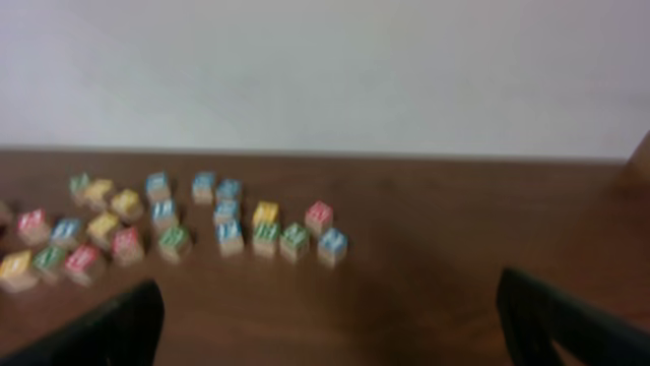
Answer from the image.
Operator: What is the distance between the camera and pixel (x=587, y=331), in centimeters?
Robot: 6.2 cm
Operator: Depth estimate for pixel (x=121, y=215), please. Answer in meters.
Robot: 0.496 m
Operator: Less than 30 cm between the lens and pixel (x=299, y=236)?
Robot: nope
